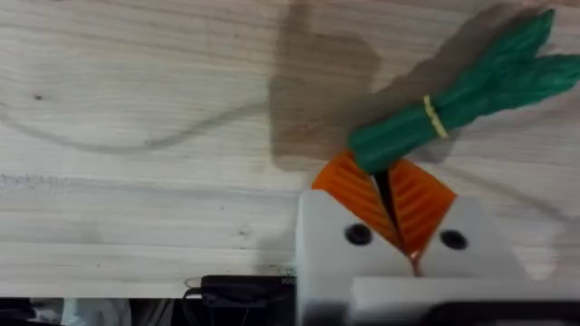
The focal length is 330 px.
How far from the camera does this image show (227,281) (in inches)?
11.57

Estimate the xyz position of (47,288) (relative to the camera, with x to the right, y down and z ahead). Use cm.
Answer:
(-21.4, 10.9, 29.5)

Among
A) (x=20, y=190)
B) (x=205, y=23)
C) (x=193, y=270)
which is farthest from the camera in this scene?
(x=193, y=270)

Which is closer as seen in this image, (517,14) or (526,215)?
(517,14)

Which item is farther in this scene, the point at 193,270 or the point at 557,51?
the point at 193,270

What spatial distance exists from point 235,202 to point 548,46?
0.613ft

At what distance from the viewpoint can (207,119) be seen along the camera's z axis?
0.558 ft

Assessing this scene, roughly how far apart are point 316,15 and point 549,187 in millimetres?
198

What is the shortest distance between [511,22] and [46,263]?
0.346m

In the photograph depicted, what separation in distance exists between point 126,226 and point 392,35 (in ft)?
0.685

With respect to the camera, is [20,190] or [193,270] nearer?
[20,190]

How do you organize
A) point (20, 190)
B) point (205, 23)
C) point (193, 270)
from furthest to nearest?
point (193, 270), point (20, 190), point (205, 23)

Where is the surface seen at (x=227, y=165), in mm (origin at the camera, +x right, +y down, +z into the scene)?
(-35, -1, 194)

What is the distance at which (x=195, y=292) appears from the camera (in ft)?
1.003

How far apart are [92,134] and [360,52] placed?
0.467 ft

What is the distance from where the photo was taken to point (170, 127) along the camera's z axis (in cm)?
17.3

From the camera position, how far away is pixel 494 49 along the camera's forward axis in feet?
0.476

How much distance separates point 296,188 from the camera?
214mm

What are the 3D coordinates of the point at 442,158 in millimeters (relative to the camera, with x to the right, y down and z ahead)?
(97, -5, 206)

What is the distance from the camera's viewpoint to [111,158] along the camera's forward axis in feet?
0.614

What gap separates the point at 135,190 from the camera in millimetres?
207

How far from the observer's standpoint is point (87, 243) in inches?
9.69

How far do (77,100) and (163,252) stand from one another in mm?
141
